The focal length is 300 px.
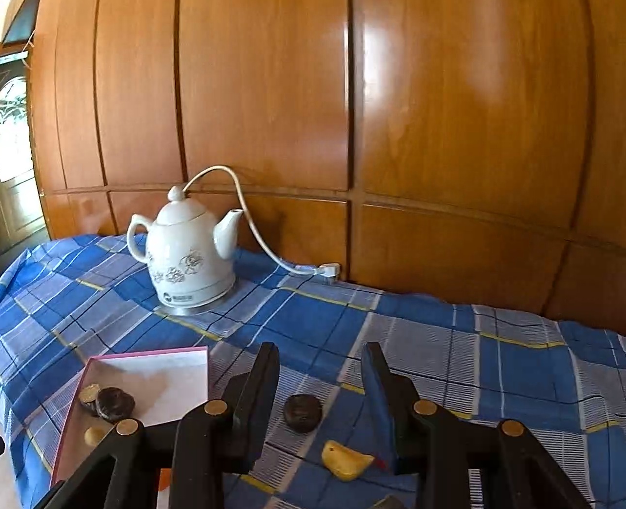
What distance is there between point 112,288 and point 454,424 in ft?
2.041

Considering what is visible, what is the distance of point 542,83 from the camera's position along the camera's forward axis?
0.947ft

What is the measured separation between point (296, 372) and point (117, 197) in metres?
0.765

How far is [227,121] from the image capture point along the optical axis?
52.1 centimetres

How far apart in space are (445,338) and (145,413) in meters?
0.419

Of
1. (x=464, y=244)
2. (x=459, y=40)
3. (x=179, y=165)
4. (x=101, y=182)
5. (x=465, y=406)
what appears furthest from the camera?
(x=101, y=182)

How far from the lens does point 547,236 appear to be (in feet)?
1.247

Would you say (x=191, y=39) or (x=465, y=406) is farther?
(x=191, y=39)

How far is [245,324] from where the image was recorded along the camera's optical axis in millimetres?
440

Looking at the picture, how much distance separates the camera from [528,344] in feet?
1.207

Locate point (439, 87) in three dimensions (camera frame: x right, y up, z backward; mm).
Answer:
(183, 247, -363)

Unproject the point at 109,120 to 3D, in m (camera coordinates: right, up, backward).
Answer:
(-0.575, 0.386, -0.641)

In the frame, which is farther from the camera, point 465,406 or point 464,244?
point 464,244

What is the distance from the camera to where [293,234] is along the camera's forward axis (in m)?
0.572

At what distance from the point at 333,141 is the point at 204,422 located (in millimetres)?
465

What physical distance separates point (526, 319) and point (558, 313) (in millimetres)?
89

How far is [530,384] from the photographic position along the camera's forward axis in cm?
30.0

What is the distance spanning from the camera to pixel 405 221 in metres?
0.476

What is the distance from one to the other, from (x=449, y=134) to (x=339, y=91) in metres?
0.181

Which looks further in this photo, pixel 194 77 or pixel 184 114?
pixel 184 114

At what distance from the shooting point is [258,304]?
0.489m

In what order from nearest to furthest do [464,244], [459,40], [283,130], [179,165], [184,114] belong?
1. [459,40]
2. [464,244]
3. [283,130]
4. [184,114]
5. [179,165]

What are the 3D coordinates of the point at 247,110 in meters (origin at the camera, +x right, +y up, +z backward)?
(-0.121, 0.264, -0.496)
